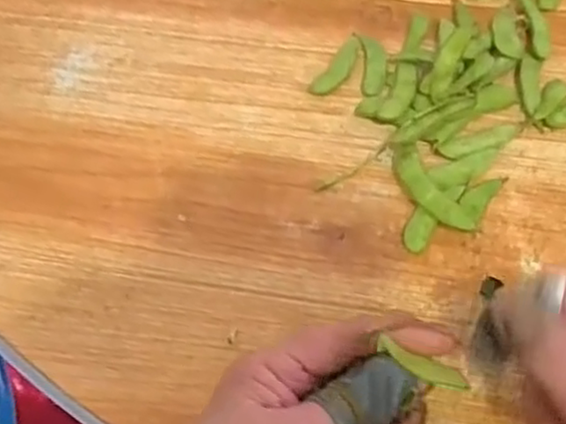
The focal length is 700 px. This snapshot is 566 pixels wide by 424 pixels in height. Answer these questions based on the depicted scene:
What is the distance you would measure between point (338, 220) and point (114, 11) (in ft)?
0.622

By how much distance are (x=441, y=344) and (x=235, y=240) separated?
0.426ft

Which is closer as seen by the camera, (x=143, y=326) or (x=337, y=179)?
(x=143, y=326)

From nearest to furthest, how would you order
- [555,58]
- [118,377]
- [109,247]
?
[118,377] < [109,247] < [555,58]

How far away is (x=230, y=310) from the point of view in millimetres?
339

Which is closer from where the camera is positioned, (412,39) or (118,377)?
(118,377)

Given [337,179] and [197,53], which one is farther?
[197,53]

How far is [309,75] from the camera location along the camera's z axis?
405 mm

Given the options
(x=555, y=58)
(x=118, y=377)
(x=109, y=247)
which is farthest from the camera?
(x=555, y=58)

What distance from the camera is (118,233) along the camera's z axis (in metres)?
0.363

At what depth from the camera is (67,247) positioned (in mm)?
363

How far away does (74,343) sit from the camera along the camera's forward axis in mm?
334

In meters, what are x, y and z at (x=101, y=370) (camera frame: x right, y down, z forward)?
(-0.085, 0.075, 0.327)

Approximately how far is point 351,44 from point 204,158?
0.352ft

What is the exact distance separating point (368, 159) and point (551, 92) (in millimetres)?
107

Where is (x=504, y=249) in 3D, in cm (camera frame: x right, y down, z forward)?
(11.1, 1.9, 34.8)

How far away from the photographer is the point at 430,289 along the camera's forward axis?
0.340m

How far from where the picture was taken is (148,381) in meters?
0.325

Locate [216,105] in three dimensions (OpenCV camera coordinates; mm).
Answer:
(-36, -57, 398)

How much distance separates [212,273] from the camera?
1.144 feet

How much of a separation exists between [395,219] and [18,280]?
19.1cm

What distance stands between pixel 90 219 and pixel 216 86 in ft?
0.336

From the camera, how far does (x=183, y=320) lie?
0.339 metres
